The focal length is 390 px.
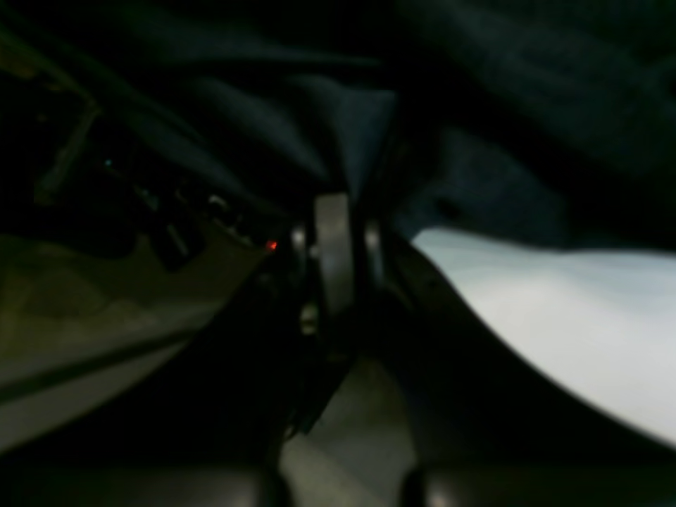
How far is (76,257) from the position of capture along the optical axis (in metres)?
1.153

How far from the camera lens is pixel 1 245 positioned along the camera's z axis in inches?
47.57

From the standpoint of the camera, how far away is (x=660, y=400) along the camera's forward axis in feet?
0.417

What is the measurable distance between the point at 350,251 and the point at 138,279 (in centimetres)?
113.9

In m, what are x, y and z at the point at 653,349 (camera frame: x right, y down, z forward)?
(0.110, 0.033, 0.130)

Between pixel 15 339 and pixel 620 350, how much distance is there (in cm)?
152.1

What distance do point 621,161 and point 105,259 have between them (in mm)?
1257

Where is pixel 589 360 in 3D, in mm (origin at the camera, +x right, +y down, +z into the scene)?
(89, 38, 133)

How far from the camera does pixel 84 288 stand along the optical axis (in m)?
1.142

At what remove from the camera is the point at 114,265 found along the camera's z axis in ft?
3.666

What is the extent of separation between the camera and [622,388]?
130 millimetres

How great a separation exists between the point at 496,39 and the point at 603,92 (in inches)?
1.60

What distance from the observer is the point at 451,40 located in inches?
4.91

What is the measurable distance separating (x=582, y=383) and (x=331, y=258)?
4.08 inches

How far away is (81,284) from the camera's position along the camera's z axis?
1145 mm

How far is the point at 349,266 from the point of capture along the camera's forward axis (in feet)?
0.333

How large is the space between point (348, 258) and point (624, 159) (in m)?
0.102

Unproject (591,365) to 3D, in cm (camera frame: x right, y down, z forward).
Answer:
(9.0, 3.9, 13.3)
